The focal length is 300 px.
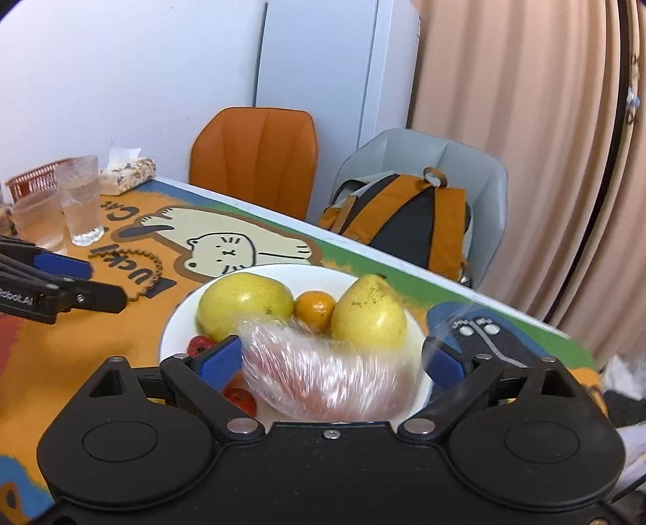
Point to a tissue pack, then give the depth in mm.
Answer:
[127, 174], 529 mm

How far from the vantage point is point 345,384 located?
112 millimetres

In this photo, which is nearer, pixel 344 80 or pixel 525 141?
pixel 344 80

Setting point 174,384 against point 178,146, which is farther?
point 178,146

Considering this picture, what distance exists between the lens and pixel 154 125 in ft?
2.603

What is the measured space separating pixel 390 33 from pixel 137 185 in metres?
0.897

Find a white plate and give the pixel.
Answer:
[283, 273]

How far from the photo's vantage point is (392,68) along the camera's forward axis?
900 millimetres

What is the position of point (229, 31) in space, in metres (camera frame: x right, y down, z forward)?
(-0.388, -0.894, 0.839)

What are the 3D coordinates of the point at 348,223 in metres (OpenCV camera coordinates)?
(0.037, -0.094, 0.669)

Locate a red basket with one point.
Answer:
(34,184)

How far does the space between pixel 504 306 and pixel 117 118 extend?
1061mm

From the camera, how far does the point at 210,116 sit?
97.5cm

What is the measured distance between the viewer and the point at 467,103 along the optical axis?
3.679ft

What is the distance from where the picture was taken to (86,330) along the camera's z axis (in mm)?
223

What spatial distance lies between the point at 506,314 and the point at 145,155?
105.6 cm

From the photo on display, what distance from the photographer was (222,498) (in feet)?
0.118

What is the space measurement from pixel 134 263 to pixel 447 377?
0.380m

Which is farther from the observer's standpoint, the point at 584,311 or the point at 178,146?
the point at 584,311

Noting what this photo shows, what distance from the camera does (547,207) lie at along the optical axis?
3.614 feet
